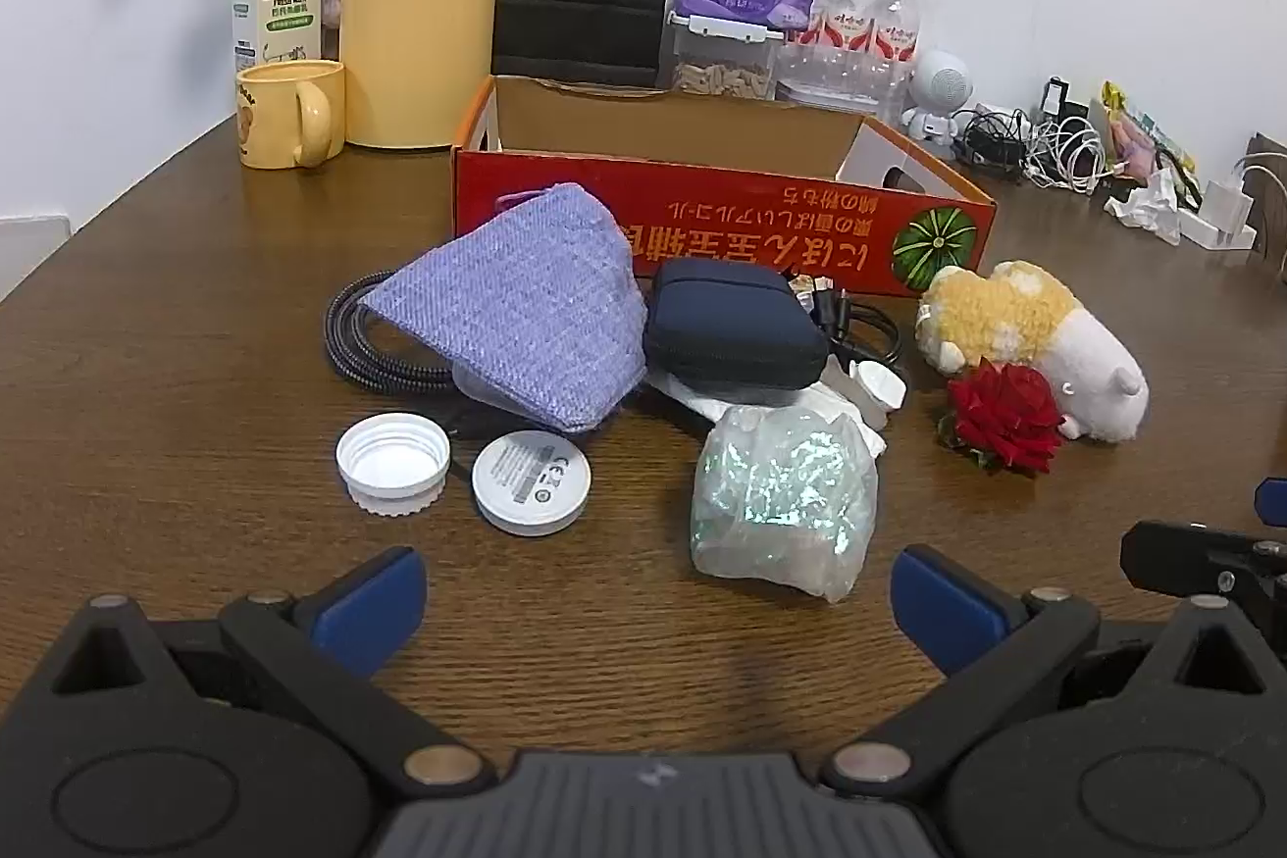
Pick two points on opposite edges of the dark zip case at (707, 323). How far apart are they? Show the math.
Real span ≈ 7.0 cm
Endpoints: (647, 323), (815, 325)
Span in the image = √((815 - 647)² + (325 - 323)²) = 168 px
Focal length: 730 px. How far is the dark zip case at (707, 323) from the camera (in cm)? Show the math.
Depth = focal length × real span / span in the image = 730 × 7.0 / 168 = 30.4 cm
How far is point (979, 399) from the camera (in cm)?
30.9
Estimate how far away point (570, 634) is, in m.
0.21
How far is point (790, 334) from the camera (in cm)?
28.4
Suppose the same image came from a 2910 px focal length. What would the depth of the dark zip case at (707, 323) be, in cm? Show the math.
Depth = focal length × real span / span in the image = 2910 × 7.0 / 168 = 121.2 cm
